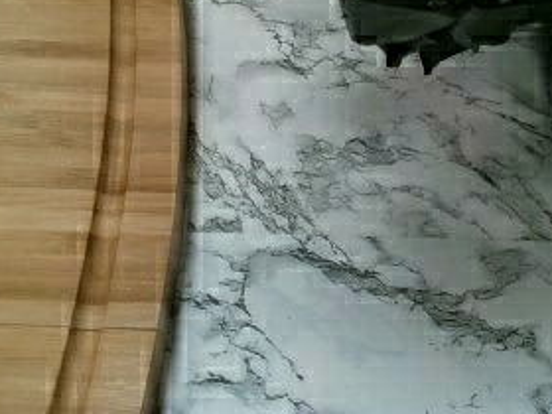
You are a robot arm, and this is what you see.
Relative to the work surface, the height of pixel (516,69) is 0 in.
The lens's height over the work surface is 8 in.
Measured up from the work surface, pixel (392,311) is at 0 in.
